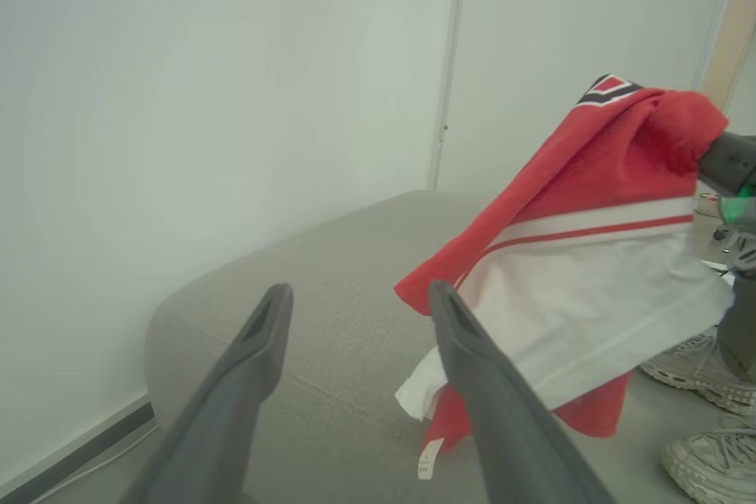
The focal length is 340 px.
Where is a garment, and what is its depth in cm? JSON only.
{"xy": [582, 281], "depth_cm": 19.1}
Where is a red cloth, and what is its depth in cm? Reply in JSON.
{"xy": [632, 138], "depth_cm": 17.2}
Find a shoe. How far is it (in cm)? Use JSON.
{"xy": [688, 366], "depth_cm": 78.8}
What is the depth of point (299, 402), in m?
0.383
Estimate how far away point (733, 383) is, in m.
0.714
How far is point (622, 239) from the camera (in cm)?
17.9
